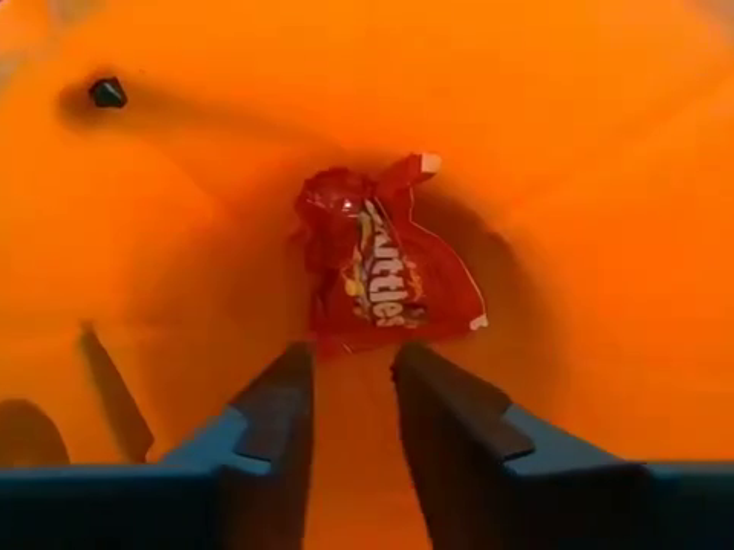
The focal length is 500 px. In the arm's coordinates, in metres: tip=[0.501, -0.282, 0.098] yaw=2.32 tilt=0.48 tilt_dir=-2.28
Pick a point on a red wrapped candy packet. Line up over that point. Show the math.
Red wrapped candy packet: at (384, 275)
Going straight down, the gripper lands at: (354, 349)
Error right in the image ≈ 0.010 m
Error up in the image ≈ 0.026 m
Image right, in the arm's axes = (cos(yaw), sin(yaw)) = (cos(2.32), sin(2.32)) = (-0.681, 0.732)
Image up, in the arm's axes = (-sin(yaw), cos(yaw)) = (-0.732, -0.681)
Move = error right * image right + error up * image up = 0.010 * (-0.681, 0.732) + 0.026 * (-0.732, -0.681) = (-0.026, -0.010) m
Goal = tip + move = (0.501, -0.282) + (-0.026, -0.010) = (0.475, -0.292) m
Distance to move = sqrt((-0.026)^2 + (-0.010)^2) = 0.028 m
Already lined up (within 0.02 m)? 0.028 >= 0.02, so no
